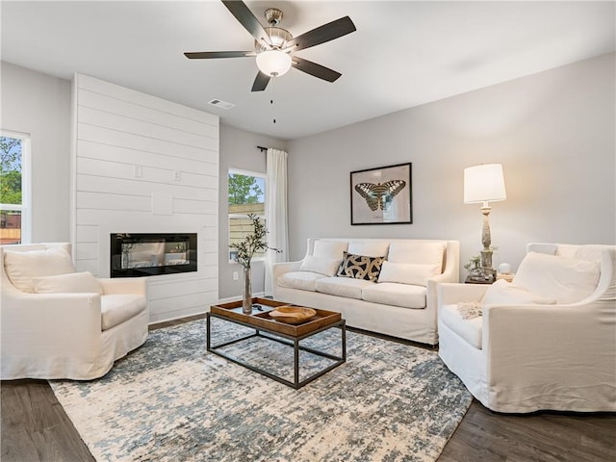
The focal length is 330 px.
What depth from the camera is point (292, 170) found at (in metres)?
5.63

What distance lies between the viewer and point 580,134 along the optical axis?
3043 millimetres

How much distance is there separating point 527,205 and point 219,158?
12.8 feet

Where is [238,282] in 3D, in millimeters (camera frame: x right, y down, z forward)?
(-1073, 792, 5023)

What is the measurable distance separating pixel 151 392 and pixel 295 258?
363 centimetres

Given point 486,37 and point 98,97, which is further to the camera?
point 98,97

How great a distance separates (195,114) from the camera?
4230 millimetres

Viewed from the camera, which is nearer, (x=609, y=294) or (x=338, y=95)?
(x=609, y=294)

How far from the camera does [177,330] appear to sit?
347 cm

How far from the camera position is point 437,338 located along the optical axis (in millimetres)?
2994

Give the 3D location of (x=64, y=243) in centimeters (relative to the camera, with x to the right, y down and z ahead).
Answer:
(-223, 12, 299)

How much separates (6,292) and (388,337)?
3.16m

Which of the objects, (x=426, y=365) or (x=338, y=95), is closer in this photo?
(x=426, y=365)

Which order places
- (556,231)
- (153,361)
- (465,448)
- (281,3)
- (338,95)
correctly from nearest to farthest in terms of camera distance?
1. (465,448)
2. (281,3)
3. (153,361)
4. (556,231)
5. (338,95)

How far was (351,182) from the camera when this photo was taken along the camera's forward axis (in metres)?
4.81

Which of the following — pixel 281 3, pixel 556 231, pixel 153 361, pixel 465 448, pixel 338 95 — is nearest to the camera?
pixel 465 448

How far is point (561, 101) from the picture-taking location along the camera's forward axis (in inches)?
124

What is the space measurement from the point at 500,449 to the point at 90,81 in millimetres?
4445

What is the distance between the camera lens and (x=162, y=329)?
3.52 metres

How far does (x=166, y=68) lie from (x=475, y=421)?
3.76m

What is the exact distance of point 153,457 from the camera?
1.51 meters

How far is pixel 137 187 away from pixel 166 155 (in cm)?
54

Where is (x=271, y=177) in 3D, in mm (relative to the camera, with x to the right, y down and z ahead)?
(-595, -880, 5383)
